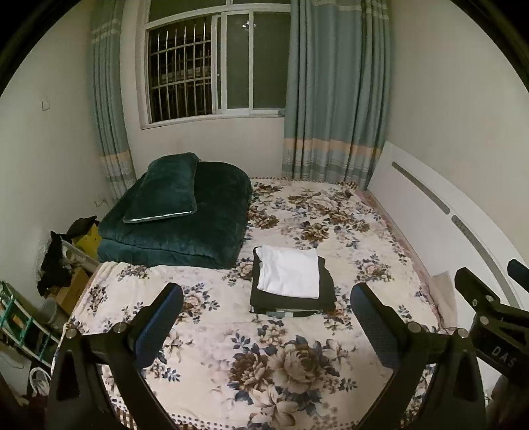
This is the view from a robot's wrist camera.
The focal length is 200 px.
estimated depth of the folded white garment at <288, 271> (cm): 69.3
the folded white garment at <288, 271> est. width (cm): 20.8
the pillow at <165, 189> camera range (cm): 91.7
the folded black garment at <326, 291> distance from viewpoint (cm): 66.8
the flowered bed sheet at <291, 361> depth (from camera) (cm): 54.7
